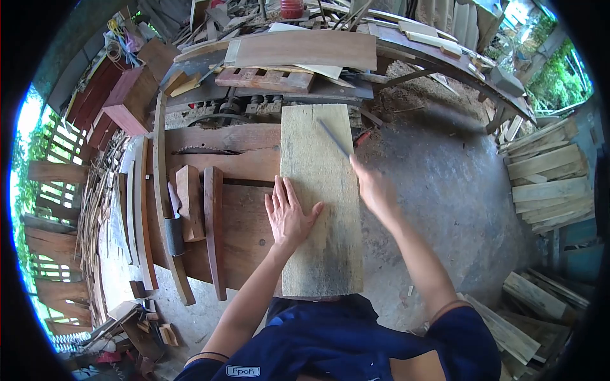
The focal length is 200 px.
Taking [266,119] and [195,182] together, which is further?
[266,119]

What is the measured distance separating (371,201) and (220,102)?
679 mm

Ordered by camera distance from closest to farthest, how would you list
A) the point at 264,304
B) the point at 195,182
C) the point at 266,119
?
the point at 264,304 → the point at 195,182 → the point at 266,119

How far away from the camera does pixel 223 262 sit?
454mm

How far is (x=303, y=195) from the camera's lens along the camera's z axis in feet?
1.533

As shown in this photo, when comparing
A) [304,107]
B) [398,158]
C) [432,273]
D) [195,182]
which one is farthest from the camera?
[398,158]

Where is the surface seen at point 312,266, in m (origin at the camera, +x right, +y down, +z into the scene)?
(0.004, 0.172, 0.431)

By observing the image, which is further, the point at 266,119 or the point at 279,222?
the point at 266,119

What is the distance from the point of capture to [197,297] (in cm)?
118.5

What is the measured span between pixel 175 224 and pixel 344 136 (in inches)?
19.41

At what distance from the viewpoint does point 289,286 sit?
42.3 cm

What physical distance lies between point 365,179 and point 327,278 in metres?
0.242

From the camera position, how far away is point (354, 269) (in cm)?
42.4

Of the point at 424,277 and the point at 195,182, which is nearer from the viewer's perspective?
the point at 424,277

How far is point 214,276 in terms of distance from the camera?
1.365ft

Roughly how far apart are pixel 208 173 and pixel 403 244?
48.8cm

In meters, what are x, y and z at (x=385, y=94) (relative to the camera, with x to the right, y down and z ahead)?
(0.644, -0.851, 1.450)

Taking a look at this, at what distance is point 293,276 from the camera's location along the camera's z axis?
16.87 inches

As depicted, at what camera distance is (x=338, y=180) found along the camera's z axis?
0.473 metres

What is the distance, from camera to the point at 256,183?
52.6cm

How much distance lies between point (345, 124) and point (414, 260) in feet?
1.264

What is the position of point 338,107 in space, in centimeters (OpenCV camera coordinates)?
(7.9, -24.5, 52.4)

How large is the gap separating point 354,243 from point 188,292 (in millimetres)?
470
